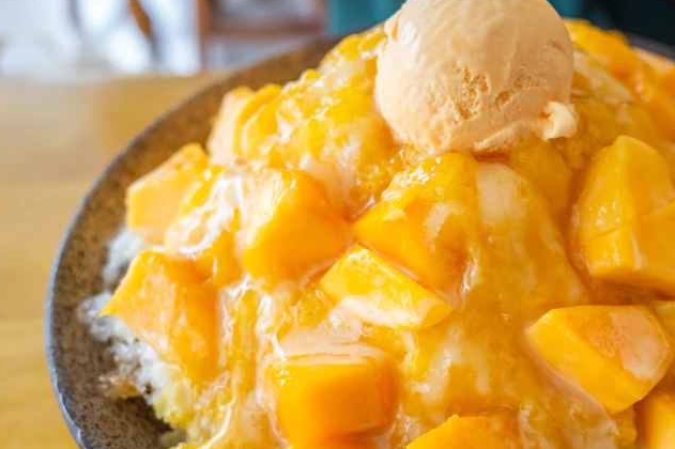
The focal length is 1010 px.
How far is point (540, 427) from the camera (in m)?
0.266
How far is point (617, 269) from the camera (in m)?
0.269
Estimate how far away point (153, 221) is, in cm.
32.2
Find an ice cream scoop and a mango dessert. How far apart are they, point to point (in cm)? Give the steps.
Ice cream scoop: at (475, 65), depth ≈ 27.4 cm
Mango dessert: at (474, 308), depth ≈ 26.9 cm
Offset in the image plane ≈ 6.6 cm
Depth offset = 27.4 − 26.9 = 0.5 cm
Straight-line distance = √(offset in the image plane² + depth offset²) = √(6.6² + 0.5²) = 6.6 cm
